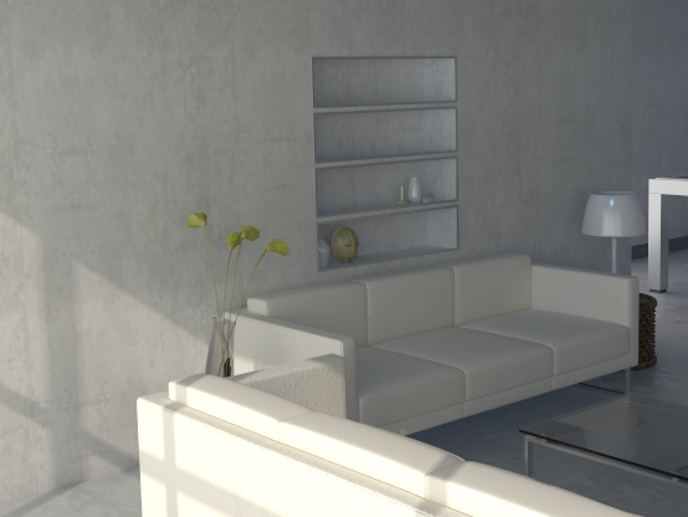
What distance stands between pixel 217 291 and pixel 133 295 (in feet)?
1.35

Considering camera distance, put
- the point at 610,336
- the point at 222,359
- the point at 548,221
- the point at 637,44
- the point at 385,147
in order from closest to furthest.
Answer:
the point at 222,359
the point at 610,336
the point at 385,147
the point at 548,221
the point at 637,44

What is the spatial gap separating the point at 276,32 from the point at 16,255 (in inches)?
59.4

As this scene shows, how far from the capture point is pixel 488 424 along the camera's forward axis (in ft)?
16.5

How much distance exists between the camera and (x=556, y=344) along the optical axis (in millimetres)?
4968

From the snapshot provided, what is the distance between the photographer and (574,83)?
20.2 feet

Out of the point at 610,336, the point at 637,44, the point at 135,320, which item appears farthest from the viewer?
the point at 637,44

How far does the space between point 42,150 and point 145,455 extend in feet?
4.45

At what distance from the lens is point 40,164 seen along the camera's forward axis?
416 cm

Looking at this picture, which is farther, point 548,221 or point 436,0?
point 548,221

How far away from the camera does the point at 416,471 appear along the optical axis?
259cm

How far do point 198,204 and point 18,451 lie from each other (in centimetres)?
122

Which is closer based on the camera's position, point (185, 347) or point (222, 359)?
point (222, 359)

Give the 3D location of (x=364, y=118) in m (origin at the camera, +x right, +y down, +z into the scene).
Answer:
(0.10, -0.70, 5.47)

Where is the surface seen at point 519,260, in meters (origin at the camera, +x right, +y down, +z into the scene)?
(0.90, 0.01, 5.65)

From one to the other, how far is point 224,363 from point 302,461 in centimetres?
144

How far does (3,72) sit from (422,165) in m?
2.41

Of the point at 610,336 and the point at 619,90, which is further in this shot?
the point at 619,90

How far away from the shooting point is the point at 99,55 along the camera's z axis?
427 centimetres

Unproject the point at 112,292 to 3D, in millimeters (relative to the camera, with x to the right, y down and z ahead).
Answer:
(-929, 136, 4421)

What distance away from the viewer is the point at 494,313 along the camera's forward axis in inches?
219

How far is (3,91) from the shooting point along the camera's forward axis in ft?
13.3

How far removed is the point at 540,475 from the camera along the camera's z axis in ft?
14.3
